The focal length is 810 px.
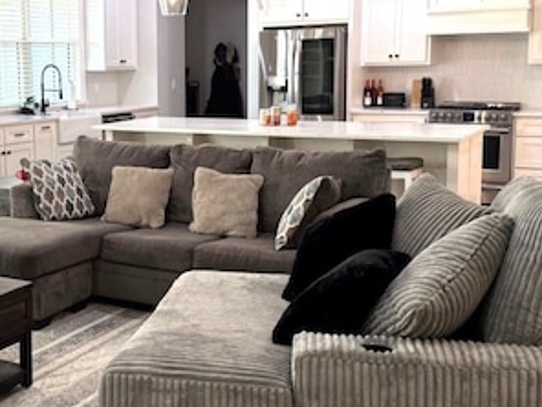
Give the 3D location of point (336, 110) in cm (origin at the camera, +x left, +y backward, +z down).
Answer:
(-62, -799, -91)

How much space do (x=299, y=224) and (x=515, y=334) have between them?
1.65 m

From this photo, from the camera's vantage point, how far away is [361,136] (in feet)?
17.1

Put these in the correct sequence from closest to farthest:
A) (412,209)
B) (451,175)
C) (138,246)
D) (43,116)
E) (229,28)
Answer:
(412,209) < (138,246) < (451,175) < (43,116) < (229,28)

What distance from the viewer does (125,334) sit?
408cm

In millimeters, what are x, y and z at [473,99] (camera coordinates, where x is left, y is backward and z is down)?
(-1910, -8039, -1002)

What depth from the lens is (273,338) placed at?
8.71 feet

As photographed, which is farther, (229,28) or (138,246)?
(229,28)

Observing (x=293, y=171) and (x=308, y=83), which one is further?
(x=308, y=83)

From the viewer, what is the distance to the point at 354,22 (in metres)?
7.92

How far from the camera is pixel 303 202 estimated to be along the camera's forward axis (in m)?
3.99

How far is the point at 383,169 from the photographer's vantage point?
433 centimetres

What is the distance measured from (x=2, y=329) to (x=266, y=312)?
108 centimetres

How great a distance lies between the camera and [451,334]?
97.1 inches

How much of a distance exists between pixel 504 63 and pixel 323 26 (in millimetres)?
1712

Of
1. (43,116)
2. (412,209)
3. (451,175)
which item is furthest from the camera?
(43,116)

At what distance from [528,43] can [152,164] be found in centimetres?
435

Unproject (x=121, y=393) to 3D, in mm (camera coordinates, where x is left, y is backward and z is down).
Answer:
(452, -2429, 572)

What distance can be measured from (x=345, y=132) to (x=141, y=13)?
4557 mm

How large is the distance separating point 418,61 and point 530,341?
19.3 ft

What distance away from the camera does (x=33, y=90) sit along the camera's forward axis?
8.24 m

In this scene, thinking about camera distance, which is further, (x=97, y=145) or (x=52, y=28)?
(x=52, y=28)

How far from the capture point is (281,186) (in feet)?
14.4
